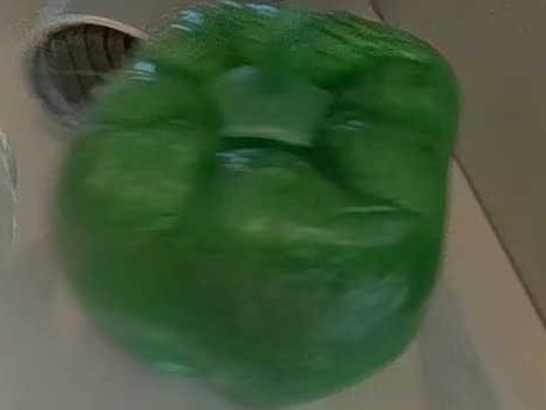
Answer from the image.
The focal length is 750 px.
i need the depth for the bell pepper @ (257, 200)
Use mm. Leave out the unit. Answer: 117
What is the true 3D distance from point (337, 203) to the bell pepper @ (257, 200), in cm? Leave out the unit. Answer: 1.3
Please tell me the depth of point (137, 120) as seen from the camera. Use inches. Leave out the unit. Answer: 5.0
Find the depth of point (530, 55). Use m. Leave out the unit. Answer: 0.196
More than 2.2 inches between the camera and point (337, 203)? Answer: yes
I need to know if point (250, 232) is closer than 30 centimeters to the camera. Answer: yes
